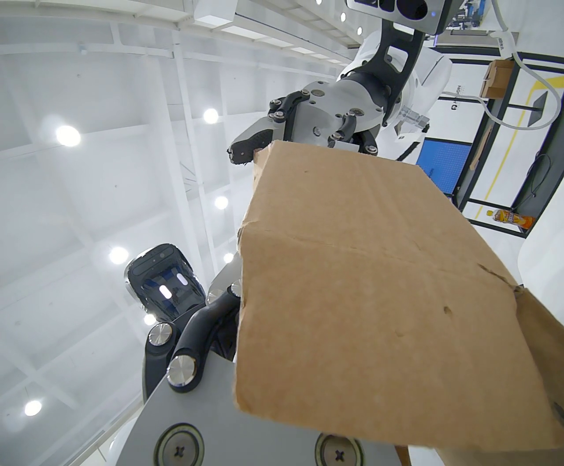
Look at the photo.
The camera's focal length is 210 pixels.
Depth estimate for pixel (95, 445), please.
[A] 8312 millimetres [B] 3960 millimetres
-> [B]
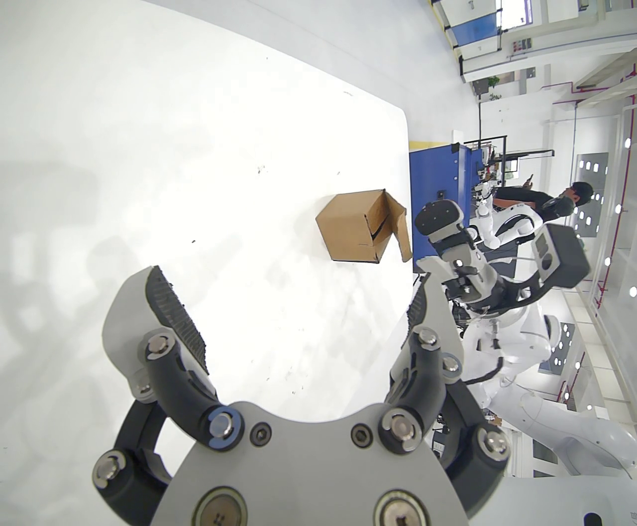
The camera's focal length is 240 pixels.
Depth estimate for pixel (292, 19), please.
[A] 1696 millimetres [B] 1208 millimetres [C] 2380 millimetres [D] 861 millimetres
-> [B]
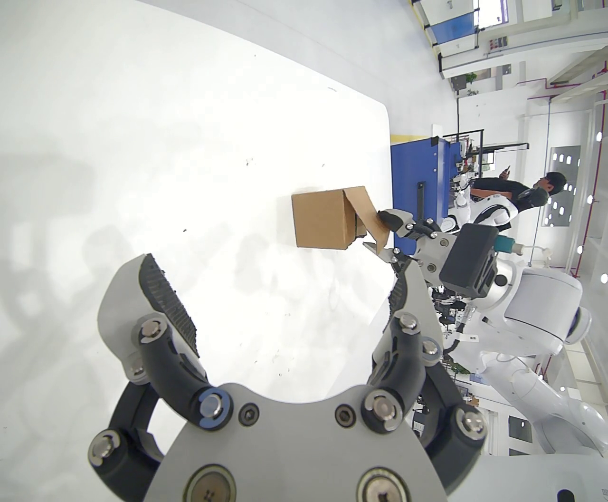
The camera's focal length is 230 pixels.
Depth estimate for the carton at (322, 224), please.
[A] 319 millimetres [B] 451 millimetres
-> [A]
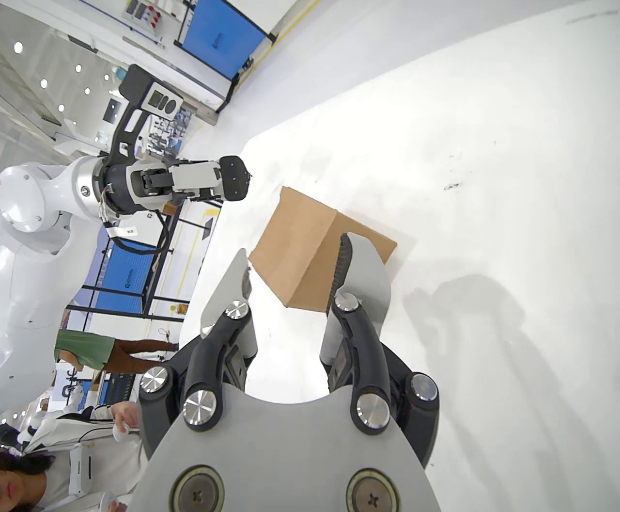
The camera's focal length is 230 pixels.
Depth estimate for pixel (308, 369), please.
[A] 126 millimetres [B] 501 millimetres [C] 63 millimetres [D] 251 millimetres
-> [D]
